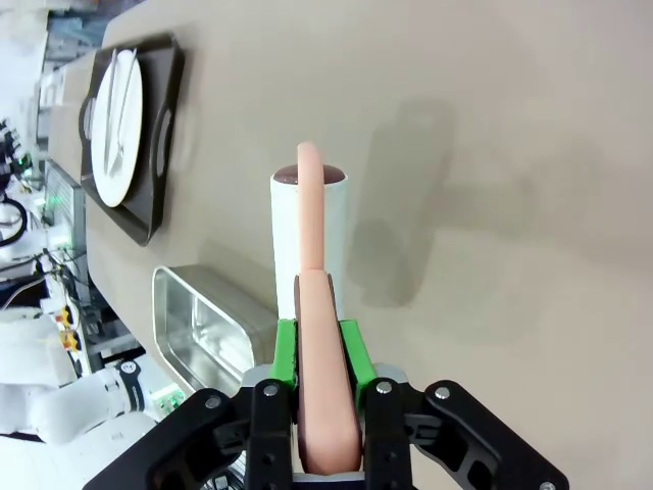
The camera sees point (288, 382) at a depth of eleven centimetres.
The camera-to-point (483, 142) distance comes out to twenty-one centimetres.
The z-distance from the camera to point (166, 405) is seventy-six centimetres.
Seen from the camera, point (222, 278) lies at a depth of thirty-nine centimetres.
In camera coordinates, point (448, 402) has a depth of ten centimetres.
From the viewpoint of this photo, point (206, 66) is thirty-seven centimetres away.
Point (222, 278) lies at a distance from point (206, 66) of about twenty-four centimetres.
